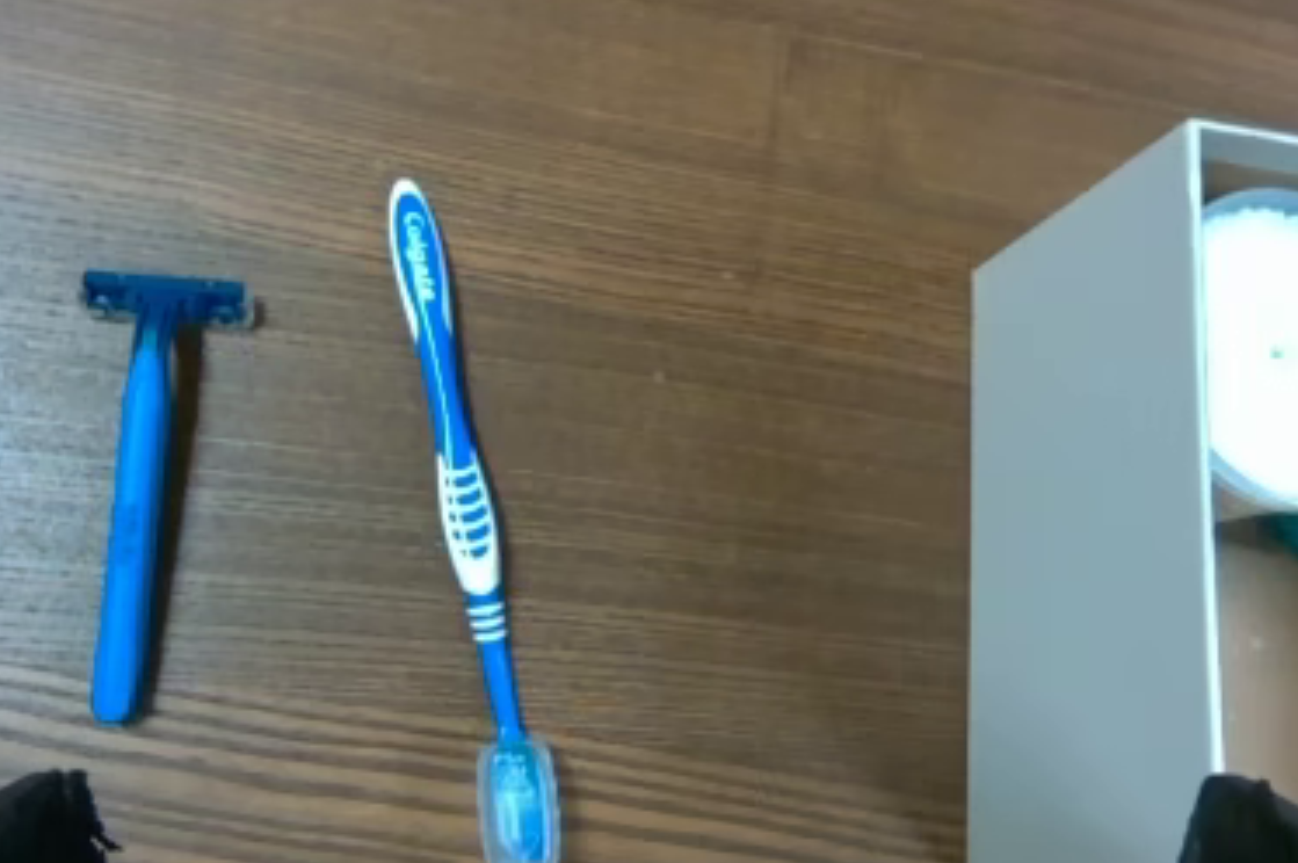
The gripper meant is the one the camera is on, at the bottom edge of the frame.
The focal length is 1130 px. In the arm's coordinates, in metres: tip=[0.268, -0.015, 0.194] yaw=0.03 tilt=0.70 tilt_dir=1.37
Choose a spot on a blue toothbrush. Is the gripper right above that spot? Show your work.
Blue toothbrush: at (516, 777)
Going straight down, the gripper lands at: (490, 736)
Offset right in the image ≈ 0.006 m
Offset up in the image ≈ -0.009 m
Image right, in the arm's axes = (cos(yaw), sin(yaw)) = (cos(0.03), sin(0.03)) = (1.000, 0.030)
Image up, in the arm's axes = (-sin(yaw), cos(yaw)) = (-0.030, 1.000)
Move = offset right × image right + offset up × image up = 0.006 × (1.000, 0.030) + (-0.009) × (-0.030, 1.000) = (0.006, -0.009) m
New position = tip + move = (0.268, -0.015) + (0.006, -0.009) = (0.274, -0.024) m
Length of the move = √(0.006² + (-0.009)²) = 0.011 m
Lined up (within 0.02 m)? 0.011 < 0.02, so yes
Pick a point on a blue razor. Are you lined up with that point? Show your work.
Blue razor: at (175, 304)
Going straight down, the gripper lands at: (490, 736)
Offset right in the image ≈ -0.085 m
Offset up in the image ≈ 0.107 m
Image right, in the arm's axes = (cos(yaw), sin(yaw)) = (cos(0.03), sin(0.03)) = (1.000, 0.030)
Image up, in the arm's axes = (-sin(yaw), cos(yaw)) = (-0.030, 1.000)
Move = offset right × image right + offset up × image up = -0.085 × (1.000, 0.030) + 0.107 × (-0.030, 1.000) = (-0.088, 0.104) m
New position = tip + move = (0.268, -0.015) + (-0.088, 0.104) = (0.180, 0.089) m
Length of the move = √((-0.088)² + 0.104²) = 0.136 m
Lined up (within 0.02 m)? 0.136 ≥ 0.02, so no
